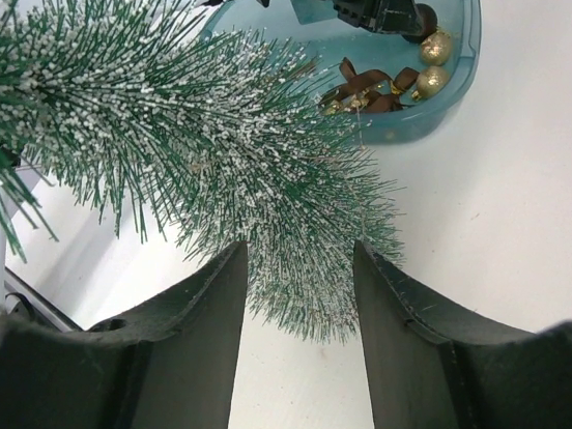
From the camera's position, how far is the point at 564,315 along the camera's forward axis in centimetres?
34.5

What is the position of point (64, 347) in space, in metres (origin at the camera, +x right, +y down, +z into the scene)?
(-0.023, 0.014, 0.042)

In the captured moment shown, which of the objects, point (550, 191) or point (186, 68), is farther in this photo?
point (550, 191)

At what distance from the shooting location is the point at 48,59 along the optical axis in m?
0.096

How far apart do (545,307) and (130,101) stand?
0.385 meters

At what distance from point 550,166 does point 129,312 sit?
44.1cm

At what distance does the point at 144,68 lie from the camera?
0.110 meters

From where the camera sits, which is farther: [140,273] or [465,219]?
[140,273]

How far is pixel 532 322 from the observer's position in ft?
1.157

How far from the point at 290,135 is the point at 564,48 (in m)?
0.458

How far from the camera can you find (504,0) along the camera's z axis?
1.658 feet

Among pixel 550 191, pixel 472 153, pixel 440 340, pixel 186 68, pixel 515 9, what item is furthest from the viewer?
pixel 515 9

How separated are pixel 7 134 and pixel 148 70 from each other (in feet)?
0.122

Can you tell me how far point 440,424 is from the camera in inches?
2.46

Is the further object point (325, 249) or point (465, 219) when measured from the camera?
point (465, 219)

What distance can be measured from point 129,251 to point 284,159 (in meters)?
0.467

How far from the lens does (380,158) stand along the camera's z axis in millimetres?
479

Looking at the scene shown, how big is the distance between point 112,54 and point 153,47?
0.012m

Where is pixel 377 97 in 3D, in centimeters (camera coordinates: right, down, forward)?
(11.4, -14.5, 49.6)

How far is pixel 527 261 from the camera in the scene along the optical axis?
14.71 inches

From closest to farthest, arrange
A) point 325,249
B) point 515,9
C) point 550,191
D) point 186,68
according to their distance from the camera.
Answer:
point 186,68 → point 325,249 → point 550,191 → point 515,9

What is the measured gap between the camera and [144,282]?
21.05 inches

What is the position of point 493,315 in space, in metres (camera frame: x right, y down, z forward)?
(0.192, 0.093, 0.367)
